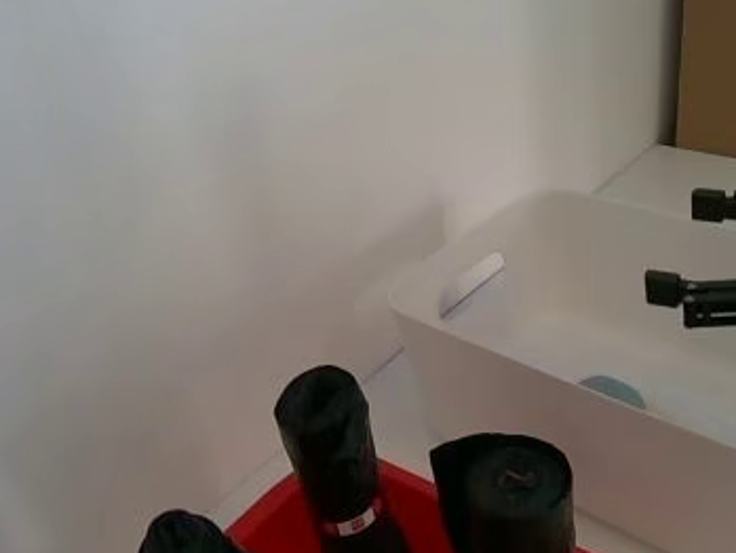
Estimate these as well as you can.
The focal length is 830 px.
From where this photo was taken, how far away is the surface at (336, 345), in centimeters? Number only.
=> 64.4
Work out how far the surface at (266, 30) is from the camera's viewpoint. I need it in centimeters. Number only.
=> 51.7
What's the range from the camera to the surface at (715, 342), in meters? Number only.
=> 0.606
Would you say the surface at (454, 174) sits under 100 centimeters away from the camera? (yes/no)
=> Yes
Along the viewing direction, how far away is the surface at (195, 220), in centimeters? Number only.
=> 51.4
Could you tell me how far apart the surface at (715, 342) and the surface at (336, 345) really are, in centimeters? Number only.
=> 28.8
